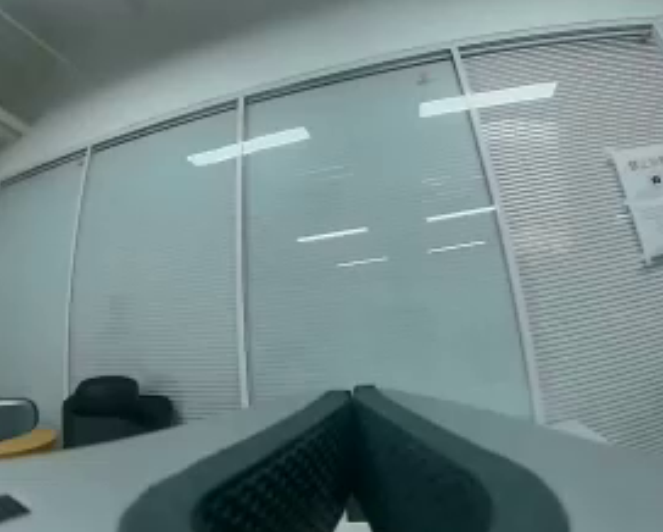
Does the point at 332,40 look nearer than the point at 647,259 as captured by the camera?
No

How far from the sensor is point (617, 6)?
132.5 centimetres

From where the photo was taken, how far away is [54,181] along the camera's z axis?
2109mm

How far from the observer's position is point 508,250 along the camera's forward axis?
1326mm

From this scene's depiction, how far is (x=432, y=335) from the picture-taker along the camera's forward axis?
1.367 meters

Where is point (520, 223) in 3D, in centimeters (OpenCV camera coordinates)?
(73.9, -15.3, 133.4)

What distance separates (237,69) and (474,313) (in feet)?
5.728

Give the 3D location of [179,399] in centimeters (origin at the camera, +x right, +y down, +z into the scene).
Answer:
(-68.0, 60.6, 158.9)

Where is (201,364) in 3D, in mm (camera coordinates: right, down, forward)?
(-571, 442, 1590)

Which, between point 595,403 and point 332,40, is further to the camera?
point 332,40

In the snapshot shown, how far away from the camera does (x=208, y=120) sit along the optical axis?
1841mm

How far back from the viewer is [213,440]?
8.2cm

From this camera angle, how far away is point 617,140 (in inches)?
49.78

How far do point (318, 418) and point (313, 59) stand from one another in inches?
77.95

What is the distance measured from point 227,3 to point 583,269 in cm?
251.2

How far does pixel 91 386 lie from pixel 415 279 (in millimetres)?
1460

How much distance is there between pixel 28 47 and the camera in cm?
221.7

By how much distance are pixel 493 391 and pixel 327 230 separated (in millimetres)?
906

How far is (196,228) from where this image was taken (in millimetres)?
1722

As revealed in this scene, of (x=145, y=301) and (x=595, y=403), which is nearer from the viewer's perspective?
(x=595, y=403)

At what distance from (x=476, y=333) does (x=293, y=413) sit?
135.7 cm
